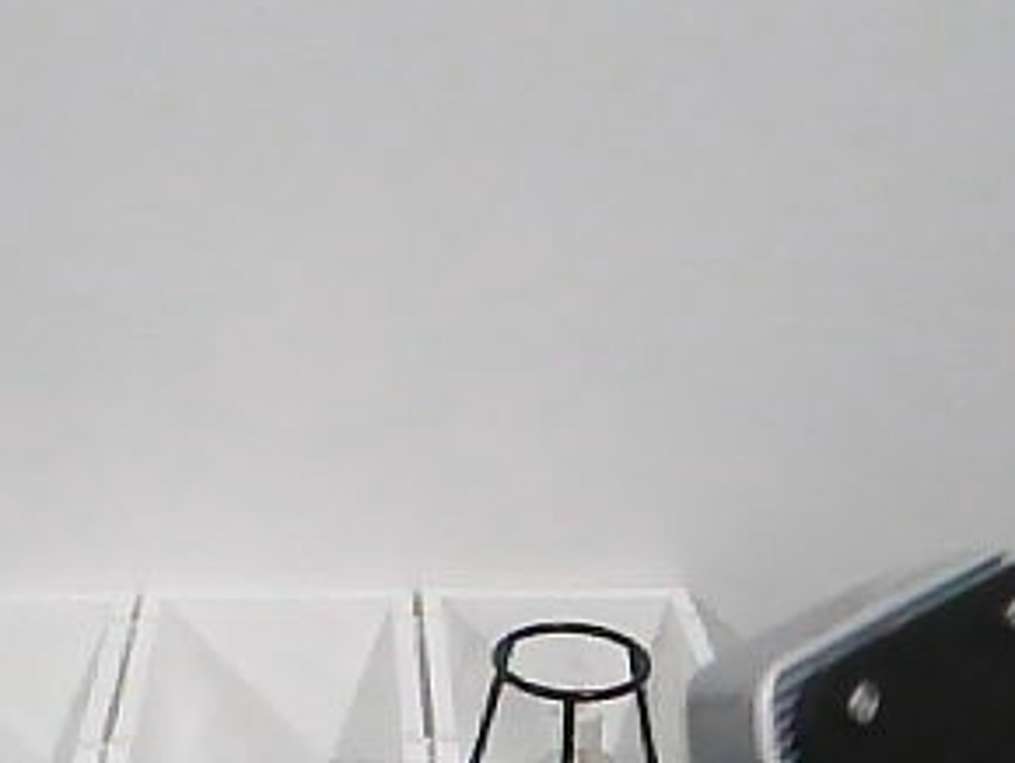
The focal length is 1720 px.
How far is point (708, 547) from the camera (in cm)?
98.3
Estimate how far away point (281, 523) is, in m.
0.973
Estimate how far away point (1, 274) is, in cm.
90.9
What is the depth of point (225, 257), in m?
0.910
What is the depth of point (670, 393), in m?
0.941
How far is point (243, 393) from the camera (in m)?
0.941
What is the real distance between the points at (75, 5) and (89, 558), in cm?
29.5
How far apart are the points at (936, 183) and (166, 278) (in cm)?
41.0
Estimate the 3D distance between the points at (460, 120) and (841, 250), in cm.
21.6
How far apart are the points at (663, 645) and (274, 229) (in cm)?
31.7
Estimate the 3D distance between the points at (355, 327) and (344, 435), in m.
0.062
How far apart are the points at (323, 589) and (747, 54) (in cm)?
36.5
